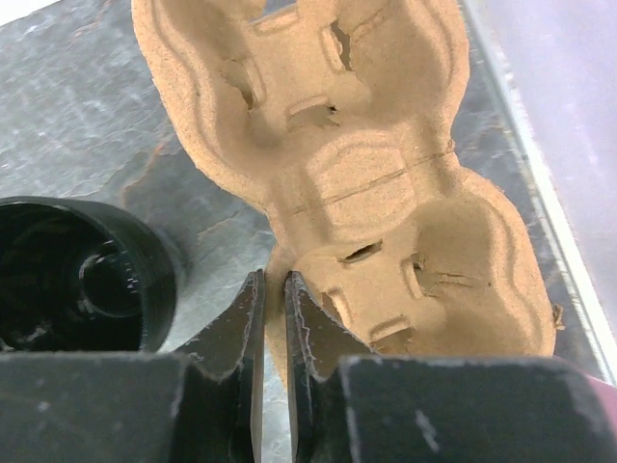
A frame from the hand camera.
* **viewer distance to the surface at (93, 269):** 9.3 inches
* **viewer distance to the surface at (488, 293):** 6.4 inches
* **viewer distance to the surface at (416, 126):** 5.8 inches
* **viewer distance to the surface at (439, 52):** 5.7 inches
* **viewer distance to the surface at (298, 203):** 5.5 inches
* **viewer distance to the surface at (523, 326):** 6.3 inches
